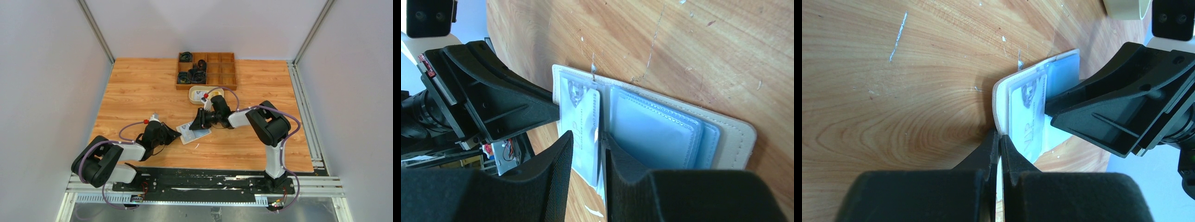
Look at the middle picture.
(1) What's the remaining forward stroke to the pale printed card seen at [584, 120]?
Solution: 1.7 cm
